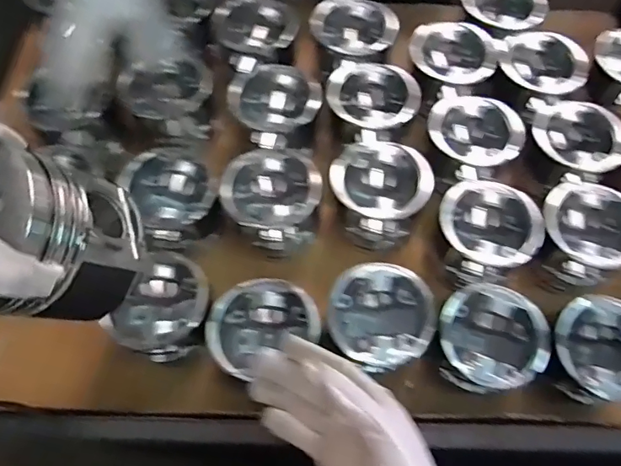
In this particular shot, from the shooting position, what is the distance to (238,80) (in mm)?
675

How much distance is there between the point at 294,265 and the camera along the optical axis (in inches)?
25.53

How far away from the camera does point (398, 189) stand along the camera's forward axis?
63.1 centimetres

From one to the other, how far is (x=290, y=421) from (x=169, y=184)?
380 millimetres

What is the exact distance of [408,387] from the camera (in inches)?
22.96

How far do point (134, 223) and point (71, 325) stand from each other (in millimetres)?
270

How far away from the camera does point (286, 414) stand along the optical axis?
1.206 feet

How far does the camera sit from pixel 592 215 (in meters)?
0.602

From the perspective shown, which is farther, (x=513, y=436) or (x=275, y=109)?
(x=275, y=109)

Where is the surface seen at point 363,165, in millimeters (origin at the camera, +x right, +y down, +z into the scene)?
(67, -83, 618)

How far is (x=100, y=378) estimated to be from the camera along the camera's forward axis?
60.4 centimetres

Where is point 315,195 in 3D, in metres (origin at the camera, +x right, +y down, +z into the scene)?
(0.007, -0.044, 0.590)

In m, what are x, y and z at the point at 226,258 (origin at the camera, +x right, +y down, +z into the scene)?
(-0.111, 0.034, 0.669)

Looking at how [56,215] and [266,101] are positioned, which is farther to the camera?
[266,101]

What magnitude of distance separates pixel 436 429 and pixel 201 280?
29.7 centimetres

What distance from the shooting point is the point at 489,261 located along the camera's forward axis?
1.797 ft

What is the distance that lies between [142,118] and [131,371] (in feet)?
1.075

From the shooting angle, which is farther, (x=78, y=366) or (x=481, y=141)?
(x=481, y=141)

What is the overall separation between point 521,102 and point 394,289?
37.1cm

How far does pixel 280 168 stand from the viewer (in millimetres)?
622

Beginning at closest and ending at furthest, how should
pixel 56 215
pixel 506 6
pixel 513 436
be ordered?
1. pixel 56 215
2. pixel 513 436
3. pixel 506 6

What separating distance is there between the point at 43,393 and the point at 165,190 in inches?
10.88

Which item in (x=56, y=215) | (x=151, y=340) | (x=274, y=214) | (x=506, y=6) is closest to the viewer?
(x=56, y=215)
